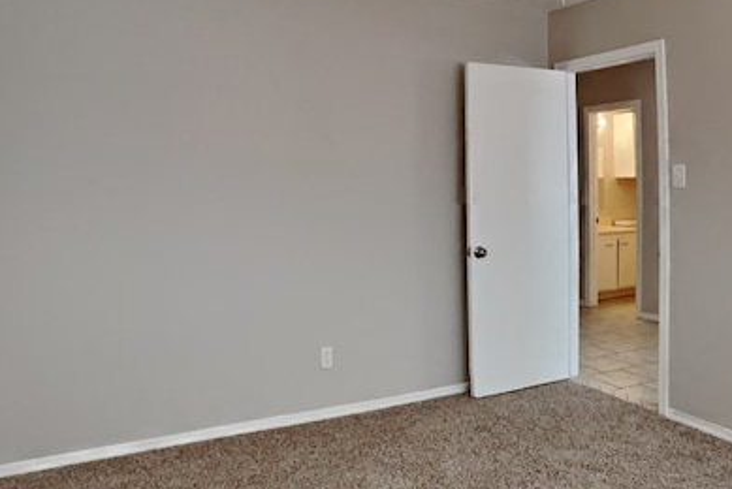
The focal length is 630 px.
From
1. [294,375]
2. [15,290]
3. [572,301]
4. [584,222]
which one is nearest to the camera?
[15,290]

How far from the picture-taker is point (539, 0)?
390 centimetres

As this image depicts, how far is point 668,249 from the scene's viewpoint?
3.40 m

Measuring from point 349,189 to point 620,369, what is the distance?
2384 millimetres

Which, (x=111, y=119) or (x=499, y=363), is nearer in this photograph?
(x=111, y=119)

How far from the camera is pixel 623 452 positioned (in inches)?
120

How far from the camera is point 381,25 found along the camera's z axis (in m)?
3.61

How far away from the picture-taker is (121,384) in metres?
3.16

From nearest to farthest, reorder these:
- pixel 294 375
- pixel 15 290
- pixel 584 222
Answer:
pixel 15 290 → pixel 294 375 → pixel 584 222

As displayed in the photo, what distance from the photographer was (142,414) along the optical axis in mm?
3203

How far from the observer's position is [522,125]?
152 inches

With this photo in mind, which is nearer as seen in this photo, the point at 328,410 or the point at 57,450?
the point at 57,450

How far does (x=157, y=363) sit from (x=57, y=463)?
594 millimetres

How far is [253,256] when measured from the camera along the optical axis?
3384mm

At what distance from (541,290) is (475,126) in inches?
44.9

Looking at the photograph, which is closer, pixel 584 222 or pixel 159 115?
pixel 159 115

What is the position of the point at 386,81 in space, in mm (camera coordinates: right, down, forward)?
(124, -959, 3646)

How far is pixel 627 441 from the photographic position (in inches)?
125

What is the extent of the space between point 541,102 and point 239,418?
2.58m

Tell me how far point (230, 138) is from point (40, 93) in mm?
879

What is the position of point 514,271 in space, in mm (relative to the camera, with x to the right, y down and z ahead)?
(926, 164, 3909)

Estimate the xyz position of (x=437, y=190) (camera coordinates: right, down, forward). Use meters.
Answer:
(0.44, -0.33, 3.85)

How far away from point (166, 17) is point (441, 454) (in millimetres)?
2516
